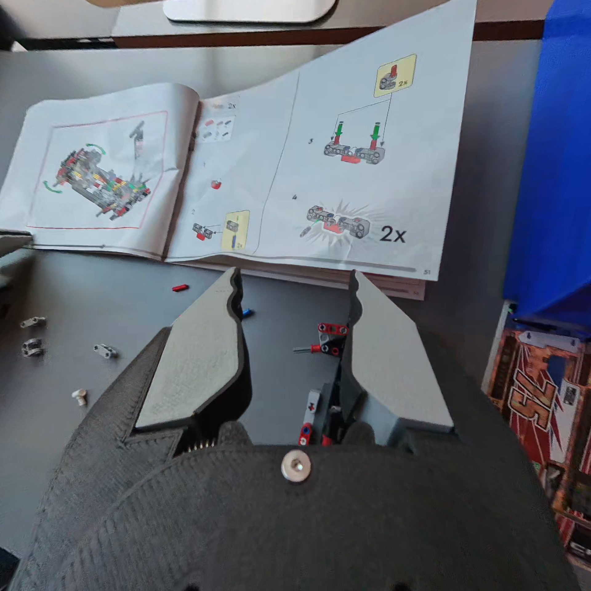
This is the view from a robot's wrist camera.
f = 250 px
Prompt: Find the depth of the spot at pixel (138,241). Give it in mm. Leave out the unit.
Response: 244

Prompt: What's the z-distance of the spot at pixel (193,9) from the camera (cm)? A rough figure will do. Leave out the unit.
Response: 31

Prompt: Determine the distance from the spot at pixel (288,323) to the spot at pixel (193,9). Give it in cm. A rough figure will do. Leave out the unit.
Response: 41

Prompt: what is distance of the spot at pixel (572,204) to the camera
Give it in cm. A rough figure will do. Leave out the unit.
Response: 13

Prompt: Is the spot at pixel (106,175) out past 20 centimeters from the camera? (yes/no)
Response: Yes.

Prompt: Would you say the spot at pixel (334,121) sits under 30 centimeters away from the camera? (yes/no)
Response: Yes.

